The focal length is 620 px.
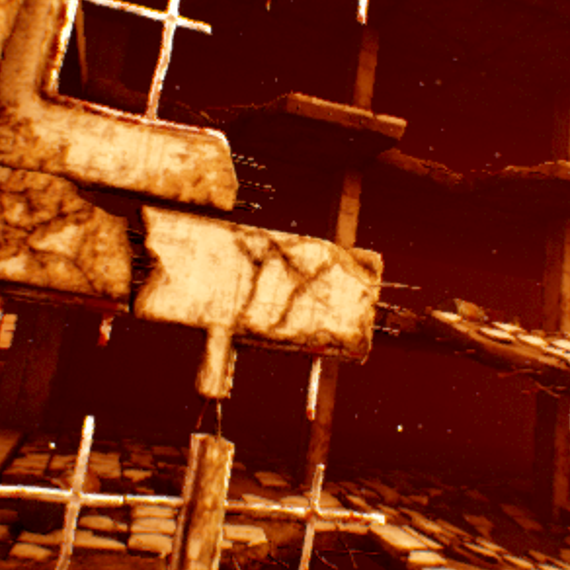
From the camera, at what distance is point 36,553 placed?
6461 millimetres

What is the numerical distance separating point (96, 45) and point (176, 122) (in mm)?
4408

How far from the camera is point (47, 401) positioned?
12.8 meters

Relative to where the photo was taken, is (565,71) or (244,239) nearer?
(244,239)

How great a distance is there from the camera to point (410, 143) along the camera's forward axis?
1842cm

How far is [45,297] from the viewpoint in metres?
3.71

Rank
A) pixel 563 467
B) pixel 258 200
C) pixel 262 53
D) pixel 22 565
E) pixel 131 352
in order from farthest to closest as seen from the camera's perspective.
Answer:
pixel 131 352
pixel 258 200
pixel 262 53
pixel 563 467
pixel 22 565

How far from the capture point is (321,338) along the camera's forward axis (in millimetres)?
4108

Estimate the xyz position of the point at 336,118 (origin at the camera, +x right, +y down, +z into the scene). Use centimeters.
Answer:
(83, -269, 967)

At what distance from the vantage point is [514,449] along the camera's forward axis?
20995 mm

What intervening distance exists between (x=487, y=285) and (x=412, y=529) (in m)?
13.4

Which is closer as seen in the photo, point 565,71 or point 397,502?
point 397,502

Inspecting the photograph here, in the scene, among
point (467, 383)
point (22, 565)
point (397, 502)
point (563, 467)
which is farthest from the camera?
point (467, 383)

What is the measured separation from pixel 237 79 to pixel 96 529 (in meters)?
11.4

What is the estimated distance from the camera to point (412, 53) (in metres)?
12.9

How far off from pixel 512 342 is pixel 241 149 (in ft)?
19.5

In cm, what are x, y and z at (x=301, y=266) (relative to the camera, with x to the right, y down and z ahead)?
(11, -14, 409)

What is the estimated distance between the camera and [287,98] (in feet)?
31.1

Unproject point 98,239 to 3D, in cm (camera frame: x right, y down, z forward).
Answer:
(-111, -30, 374)

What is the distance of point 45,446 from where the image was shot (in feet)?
38.0

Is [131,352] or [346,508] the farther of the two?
[131,352]

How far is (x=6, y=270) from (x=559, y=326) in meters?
11.8

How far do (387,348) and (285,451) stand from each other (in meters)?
6.99
